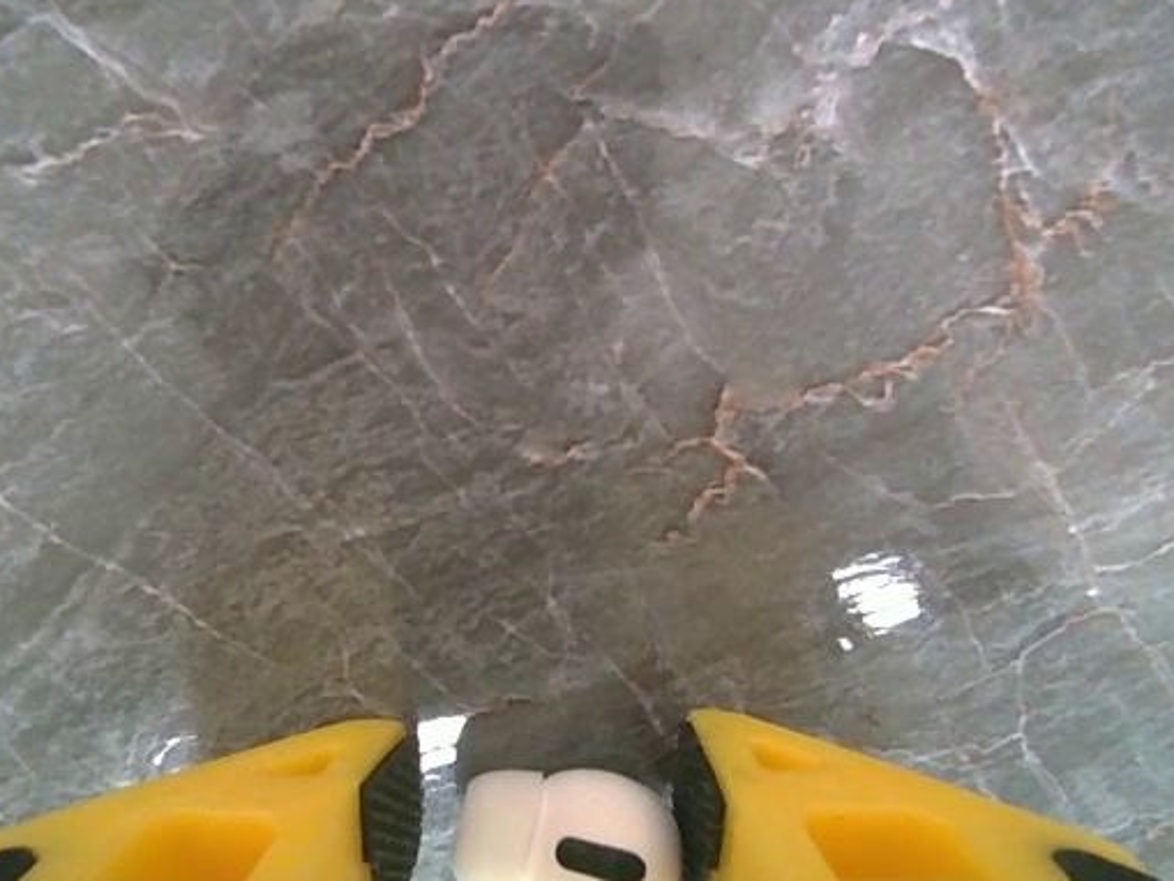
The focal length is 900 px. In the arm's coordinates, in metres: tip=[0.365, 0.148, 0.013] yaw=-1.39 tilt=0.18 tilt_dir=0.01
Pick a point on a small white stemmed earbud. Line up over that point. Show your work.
Small white stemmed earbud: at (580, 845)
Going straight down, the gripper lands at: (543, 751)
Error right in the image ~ 0.003 m
Error up in the image ~ -0.003 m
Image right, in the arm's axes = (cos(yaw), sin(yaw)) = (cos(-1.39), sin(-1.39)) = (0.180, -0.984)
Image up, in the arm's axes = (-sin(yaw), cos(yaw)) = (0.984, 0.180)
Move = error right * image right + error up * image up = 0.003 * (0.180, -0.984) + (-0.003) * (0.984, 0.180) = (-0.002, -0.003) m
Goal = tip + move = (0.365, 0.148) + (-0.002, -0.003) = (0.363, 0.145) m
Distance to move = sqrt((-0.002)**2 + (-0.003)**2) = 0.004 m
Lined up to begin with (within 0.02 m)? 0.004 < 0.02, so yes
